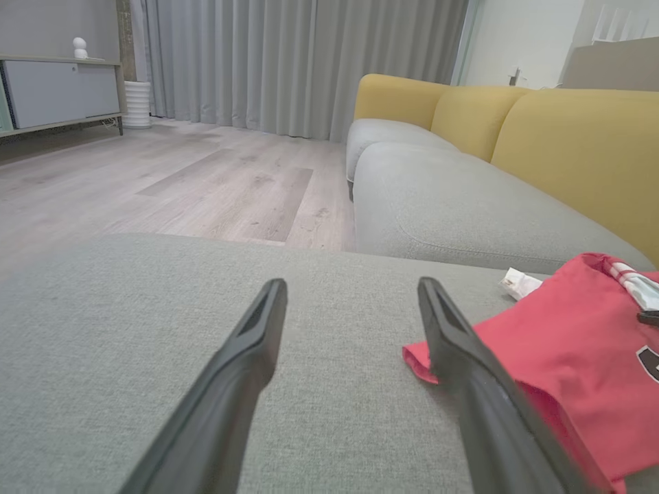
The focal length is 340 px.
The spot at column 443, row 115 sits 2.27 m from the camera.
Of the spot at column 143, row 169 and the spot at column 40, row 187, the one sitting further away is the spot at column 143, row 169.
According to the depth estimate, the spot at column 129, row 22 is 2.61 m from the camera.
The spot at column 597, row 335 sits 0.22 m from the camera.
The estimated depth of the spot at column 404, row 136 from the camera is 1.71 m.
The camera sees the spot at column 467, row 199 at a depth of 0.73 m.
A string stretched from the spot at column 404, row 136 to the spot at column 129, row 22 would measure 2.37 m.
